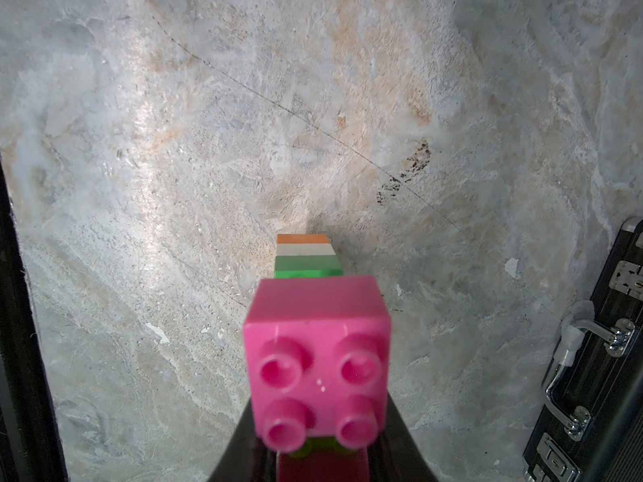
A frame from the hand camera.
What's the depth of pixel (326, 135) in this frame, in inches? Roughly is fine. 8
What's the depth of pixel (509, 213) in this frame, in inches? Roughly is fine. 9
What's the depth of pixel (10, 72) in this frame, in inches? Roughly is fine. 6
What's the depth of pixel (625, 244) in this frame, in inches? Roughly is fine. 10
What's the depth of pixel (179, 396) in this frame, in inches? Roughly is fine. 10
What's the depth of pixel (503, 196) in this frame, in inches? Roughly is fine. 9
